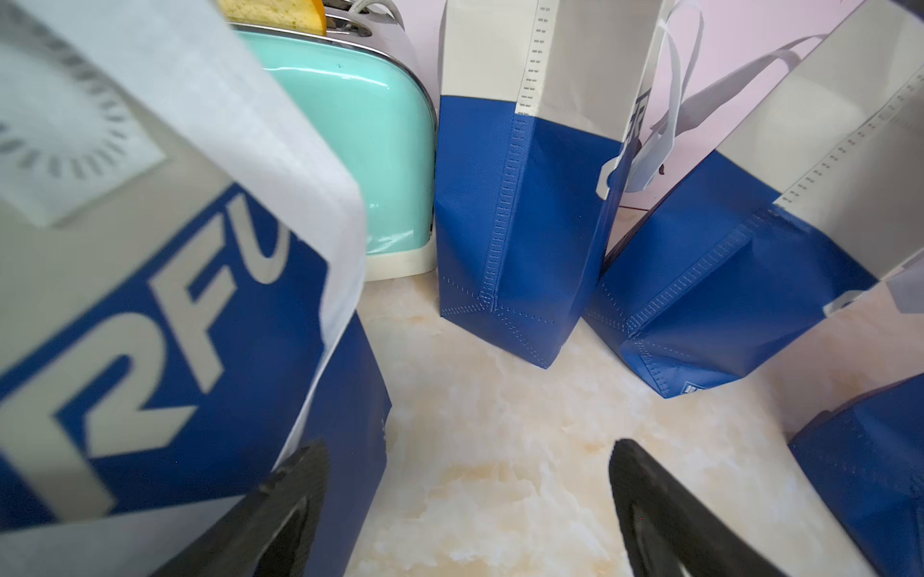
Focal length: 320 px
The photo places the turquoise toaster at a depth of 8.1 inches.
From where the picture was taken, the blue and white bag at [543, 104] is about 6.7 inches away.
